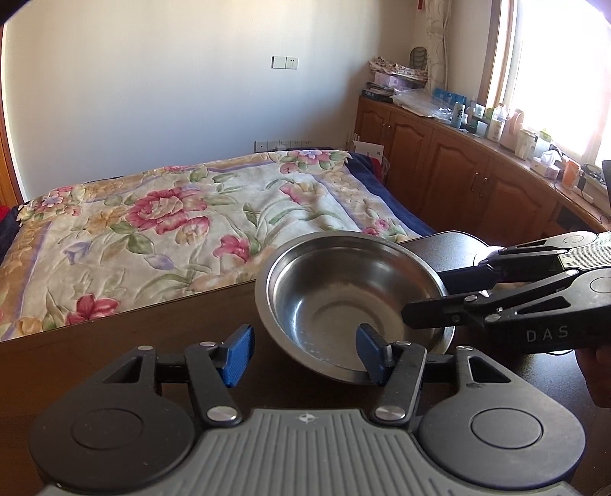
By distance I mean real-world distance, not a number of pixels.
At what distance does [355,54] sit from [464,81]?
0.757 meters

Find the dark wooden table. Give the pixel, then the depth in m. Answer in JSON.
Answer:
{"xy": [114, 336], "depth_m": 0.171}

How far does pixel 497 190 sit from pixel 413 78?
1.008 meters

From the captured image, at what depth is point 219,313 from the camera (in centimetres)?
20.3

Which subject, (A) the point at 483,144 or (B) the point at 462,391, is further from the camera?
(A) the point at 483,144

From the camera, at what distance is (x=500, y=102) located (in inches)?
47.07

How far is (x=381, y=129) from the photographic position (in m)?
1.677

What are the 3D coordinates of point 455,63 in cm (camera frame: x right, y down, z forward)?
(95.0, -131.0, 131.2)

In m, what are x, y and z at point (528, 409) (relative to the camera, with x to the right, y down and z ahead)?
(0.057, 0.038, 0.051)

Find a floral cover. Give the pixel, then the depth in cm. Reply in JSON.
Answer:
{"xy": [172, 228], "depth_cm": 71.0}

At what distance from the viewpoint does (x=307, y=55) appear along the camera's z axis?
4.817ft

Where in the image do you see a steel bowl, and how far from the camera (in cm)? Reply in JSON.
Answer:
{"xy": [343, 289], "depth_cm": 20.7}

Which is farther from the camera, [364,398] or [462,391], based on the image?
[364,398]

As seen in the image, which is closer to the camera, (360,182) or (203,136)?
(360,182)

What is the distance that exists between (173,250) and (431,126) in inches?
54.39

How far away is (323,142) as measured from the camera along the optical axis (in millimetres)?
1933

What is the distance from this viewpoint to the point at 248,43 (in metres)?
1.292

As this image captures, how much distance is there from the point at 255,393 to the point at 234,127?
181.2 centimetres

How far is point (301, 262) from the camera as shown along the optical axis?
0.647 feet

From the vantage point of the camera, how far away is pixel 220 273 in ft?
2.025
